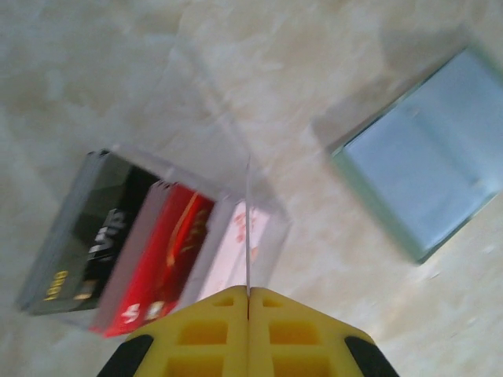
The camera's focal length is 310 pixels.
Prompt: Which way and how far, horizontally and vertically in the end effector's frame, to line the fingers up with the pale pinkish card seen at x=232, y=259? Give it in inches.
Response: 0.4 inches to the left / 2.0 inches down

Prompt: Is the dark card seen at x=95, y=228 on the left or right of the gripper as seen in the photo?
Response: left

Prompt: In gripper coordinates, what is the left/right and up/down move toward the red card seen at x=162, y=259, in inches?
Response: 1.9 inches to the left / 1.6 inches down

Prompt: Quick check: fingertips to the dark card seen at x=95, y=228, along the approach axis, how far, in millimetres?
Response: 69 millimetres

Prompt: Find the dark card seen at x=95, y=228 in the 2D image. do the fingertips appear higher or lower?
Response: lower

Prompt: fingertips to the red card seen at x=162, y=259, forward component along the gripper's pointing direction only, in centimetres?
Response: 7.1 centimetres

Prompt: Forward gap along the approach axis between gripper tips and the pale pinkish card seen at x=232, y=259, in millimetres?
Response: 86 millimetres

